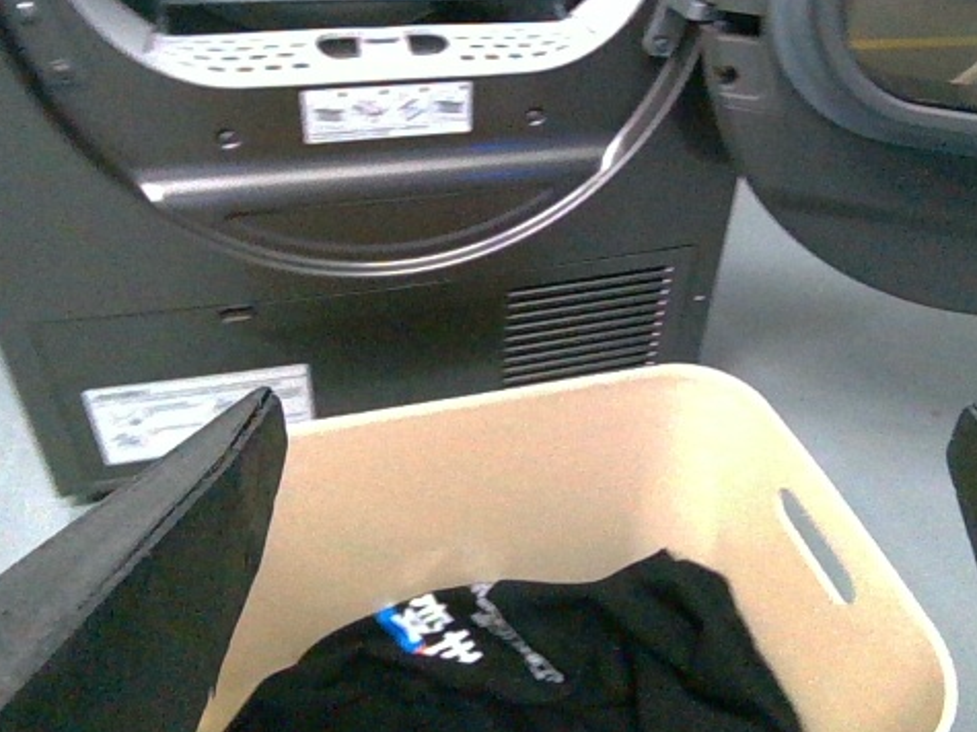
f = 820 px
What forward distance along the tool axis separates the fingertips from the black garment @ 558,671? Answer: 20.5 centimeters
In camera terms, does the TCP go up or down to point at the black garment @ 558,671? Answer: down
